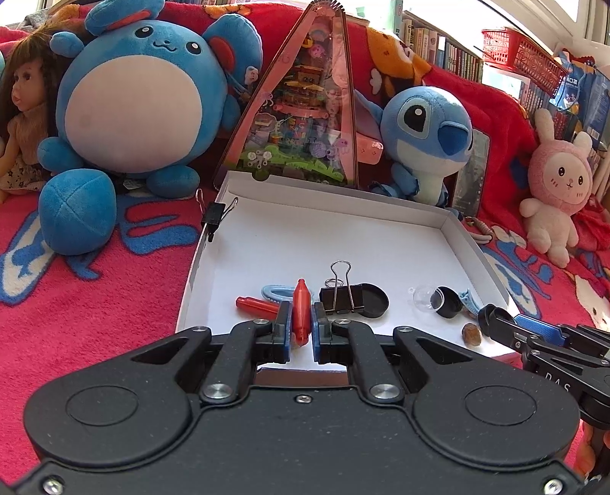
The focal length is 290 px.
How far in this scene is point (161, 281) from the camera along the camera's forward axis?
20.5 cm

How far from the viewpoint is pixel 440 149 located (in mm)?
314

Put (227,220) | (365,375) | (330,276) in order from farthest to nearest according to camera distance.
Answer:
(227,220), (330,276), (365,375)

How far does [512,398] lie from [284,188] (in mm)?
305

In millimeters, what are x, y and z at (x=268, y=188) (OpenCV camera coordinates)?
(-40, -60, 324)

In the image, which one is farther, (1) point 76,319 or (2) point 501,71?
(2) point 501,71

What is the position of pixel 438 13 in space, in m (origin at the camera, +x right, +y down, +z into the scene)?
(0.273, -0.456, 0.386)

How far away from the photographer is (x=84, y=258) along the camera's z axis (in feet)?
0.633

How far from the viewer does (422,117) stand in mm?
303

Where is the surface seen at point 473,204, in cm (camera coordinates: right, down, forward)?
(31.4, -6.5, 45.5)

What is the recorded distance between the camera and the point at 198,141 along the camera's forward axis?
280 mm

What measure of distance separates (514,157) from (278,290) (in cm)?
57.0

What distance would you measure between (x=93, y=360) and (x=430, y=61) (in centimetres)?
61.3

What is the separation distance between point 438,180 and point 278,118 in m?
0.231

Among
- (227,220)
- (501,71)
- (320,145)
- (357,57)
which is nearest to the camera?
(227,220)

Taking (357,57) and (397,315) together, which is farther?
(357,57)

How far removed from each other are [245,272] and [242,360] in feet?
0.538

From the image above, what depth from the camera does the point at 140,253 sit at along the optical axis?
218 mm

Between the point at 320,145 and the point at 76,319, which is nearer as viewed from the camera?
the point at 76,319

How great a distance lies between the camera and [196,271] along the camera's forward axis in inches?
7.46

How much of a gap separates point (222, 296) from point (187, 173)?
16.3 cm

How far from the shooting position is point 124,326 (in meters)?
0.165

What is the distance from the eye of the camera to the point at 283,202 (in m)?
0.333
